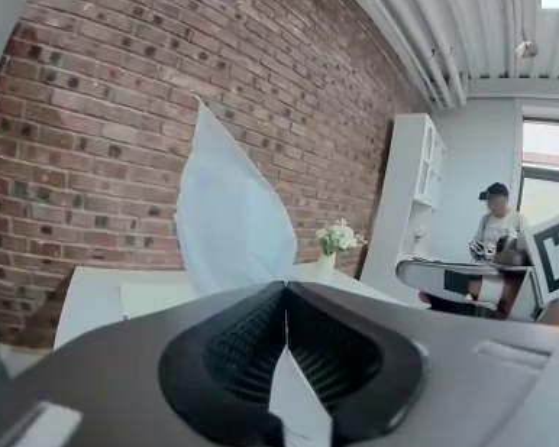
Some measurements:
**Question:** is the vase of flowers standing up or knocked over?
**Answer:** The vase is standing upright.

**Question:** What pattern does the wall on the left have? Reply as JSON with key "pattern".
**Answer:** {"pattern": "brick"}

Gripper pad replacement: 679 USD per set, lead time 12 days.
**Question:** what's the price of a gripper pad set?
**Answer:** A gripper pad set costs 679 USD.

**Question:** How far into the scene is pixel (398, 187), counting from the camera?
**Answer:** About 1.480 metres

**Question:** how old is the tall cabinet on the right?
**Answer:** The photo can't tell us how old the cabinet is.

